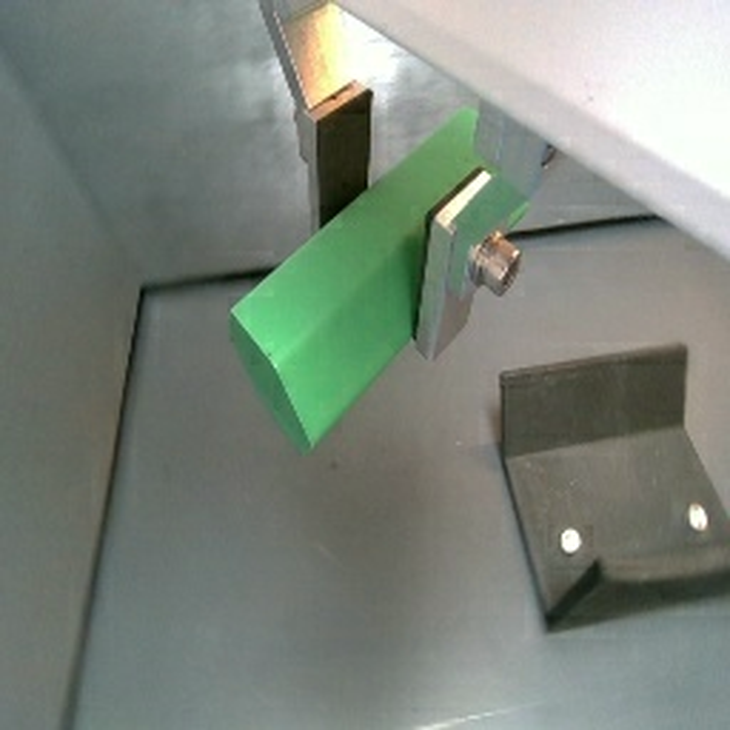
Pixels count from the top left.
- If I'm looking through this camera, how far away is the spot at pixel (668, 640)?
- 0.235m.
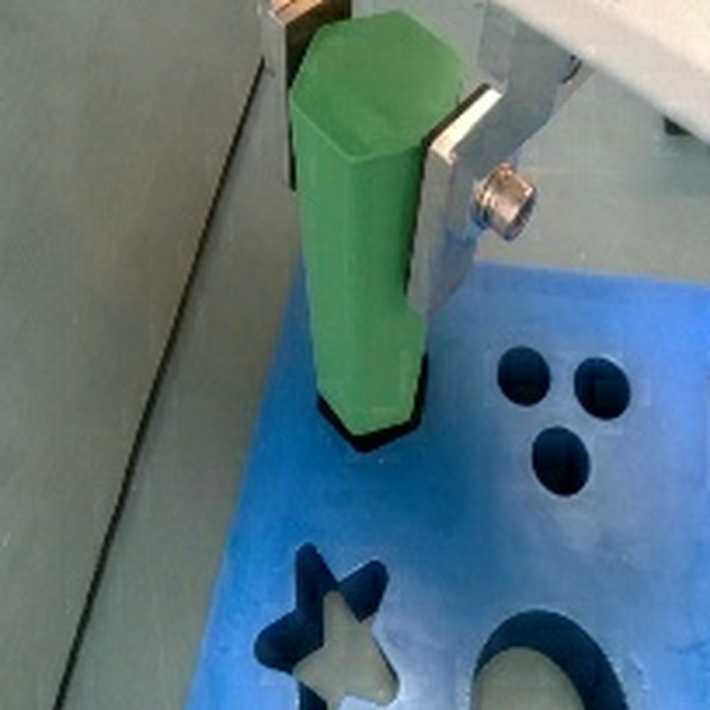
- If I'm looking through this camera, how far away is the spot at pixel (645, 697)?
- 0.157m.
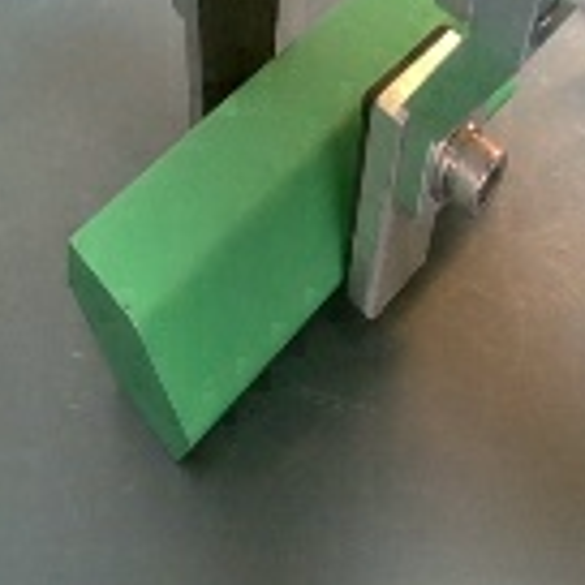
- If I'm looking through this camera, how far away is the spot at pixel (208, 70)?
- 0.154m.
